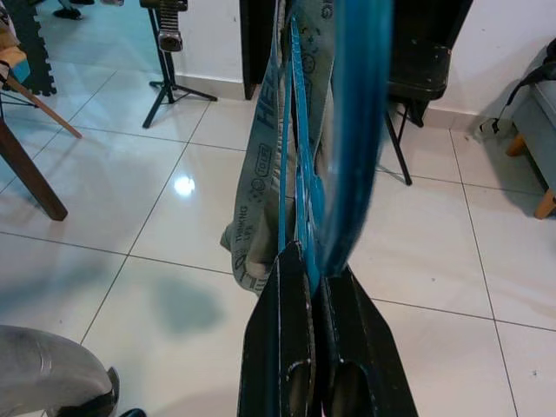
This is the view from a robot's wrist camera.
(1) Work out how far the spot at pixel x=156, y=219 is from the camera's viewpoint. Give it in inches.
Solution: 44.0
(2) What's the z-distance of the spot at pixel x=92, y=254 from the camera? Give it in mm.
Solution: 1021
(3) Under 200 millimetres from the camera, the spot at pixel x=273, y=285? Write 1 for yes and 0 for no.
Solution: 1
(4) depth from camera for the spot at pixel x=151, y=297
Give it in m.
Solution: 0.951
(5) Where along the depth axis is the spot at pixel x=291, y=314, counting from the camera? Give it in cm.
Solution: 6.9
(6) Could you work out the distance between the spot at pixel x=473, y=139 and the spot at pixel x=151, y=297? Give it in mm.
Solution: 1319
